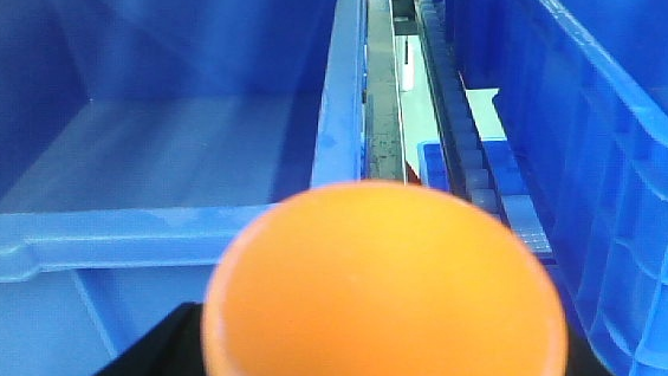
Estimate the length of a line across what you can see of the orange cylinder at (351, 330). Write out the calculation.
Actual size ≈ 4.6 cm
Edges: (201, 330), (565, 330)
Size in pixels = 565 - 201 = 364 px
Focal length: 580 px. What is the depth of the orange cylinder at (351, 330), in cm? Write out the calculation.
Distance from the camera = focal length × actual size / size in pixels = 580 × 4.6 / 364 = 7.3 cm
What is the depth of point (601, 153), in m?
0.336
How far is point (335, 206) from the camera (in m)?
0.087
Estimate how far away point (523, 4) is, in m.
0.494
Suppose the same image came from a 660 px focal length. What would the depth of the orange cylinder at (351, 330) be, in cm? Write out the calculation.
Distance from the camera = focal length × actual size / size in pixels = 660 × 4.6 / 364 = 8.3 cm
